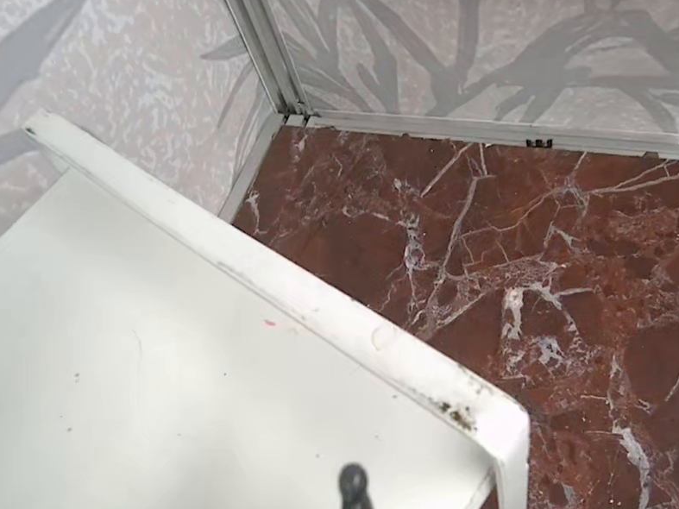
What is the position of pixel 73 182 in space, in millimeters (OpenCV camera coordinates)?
(-103, -24, 236)

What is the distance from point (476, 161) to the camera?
630 millimetres

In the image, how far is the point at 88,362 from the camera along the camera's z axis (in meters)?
0.186

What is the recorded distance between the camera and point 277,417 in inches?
6.15

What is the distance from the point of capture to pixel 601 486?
42.0cm

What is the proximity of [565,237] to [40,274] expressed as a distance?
0.465 metres

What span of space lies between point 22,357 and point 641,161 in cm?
56.4

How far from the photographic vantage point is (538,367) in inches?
19.14

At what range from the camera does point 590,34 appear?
0.591 metres

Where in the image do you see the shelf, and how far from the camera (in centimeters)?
(250,254), 16.2 centimeters

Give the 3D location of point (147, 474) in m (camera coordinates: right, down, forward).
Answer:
(-0.053, 0.058, 0.158)

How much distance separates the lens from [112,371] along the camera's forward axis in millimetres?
181

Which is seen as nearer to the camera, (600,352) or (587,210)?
(600,352)

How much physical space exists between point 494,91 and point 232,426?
603mm

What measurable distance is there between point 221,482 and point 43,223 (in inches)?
5.11

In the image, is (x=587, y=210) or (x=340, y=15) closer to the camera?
(x=587, y=210)

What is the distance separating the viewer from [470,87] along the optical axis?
2.270 ft

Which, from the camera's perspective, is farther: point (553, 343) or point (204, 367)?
point (553, 343)
